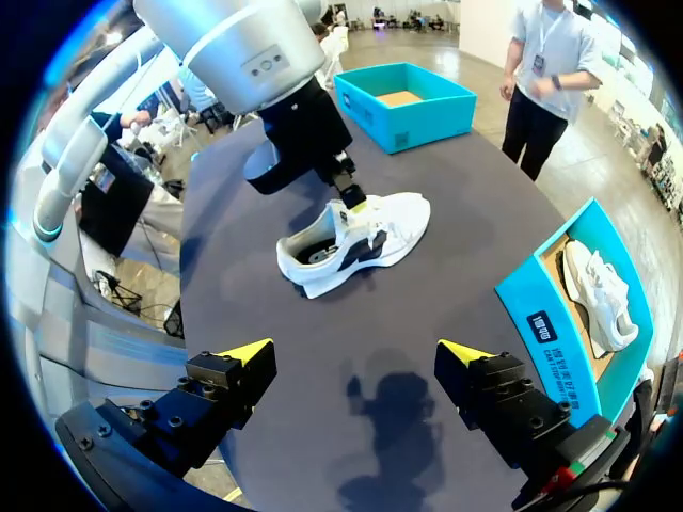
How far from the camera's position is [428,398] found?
11.88 inches

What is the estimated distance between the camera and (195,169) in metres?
0.68

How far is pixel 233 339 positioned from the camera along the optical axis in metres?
0.38

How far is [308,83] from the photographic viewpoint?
0.14 meters

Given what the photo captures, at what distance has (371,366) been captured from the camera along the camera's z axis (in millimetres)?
338

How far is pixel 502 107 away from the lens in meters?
1.92

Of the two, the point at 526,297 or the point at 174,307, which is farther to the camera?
the point at 174,307

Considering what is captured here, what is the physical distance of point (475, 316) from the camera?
34.6cm

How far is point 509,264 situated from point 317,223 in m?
0.38

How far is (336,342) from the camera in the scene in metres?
0.36

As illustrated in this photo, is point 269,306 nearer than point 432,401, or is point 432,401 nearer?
point 432,401

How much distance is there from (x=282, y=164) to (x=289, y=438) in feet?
1.37

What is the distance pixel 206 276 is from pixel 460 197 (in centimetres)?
61.9

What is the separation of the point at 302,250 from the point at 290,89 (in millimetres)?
280

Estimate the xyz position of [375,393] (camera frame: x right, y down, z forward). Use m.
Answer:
(0.030, 0.211, 0.318)

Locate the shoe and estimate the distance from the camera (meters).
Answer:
(352,241), 0.333 meters

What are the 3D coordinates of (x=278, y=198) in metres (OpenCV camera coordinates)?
(-0.194, -0.157, 0.518)
